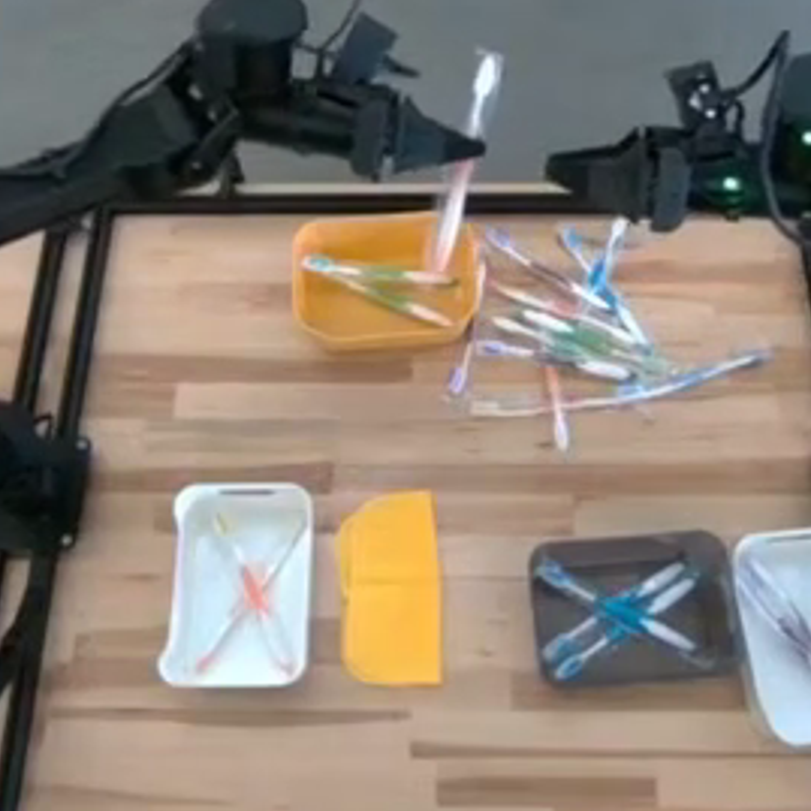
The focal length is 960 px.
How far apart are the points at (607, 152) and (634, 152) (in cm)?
8.5
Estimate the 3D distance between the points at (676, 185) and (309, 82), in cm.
29.3
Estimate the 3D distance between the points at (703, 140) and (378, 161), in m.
0.237
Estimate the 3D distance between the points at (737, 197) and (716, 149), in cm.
3.9
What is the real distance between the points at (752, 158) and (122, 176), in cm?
46.5
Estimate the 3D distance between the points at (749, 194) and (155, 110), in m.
0.448
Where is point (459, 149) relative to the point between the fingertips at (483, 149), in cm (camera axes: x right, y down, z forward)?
-2.0, 0.2, -1.0
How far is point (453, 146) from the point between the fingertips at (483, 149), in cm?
2.7
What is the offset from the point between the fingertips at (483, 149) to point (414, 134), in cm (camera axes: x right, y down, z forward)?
-5.6, -0.9, -1.7
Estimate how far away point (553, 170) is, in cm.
71.6
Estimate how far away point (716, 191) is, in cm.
70.8
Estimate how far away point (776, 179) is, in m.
0.700
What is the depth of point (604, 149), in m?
0.767
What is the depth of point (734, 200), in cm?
71.0
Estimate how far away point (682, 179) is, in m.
0.645
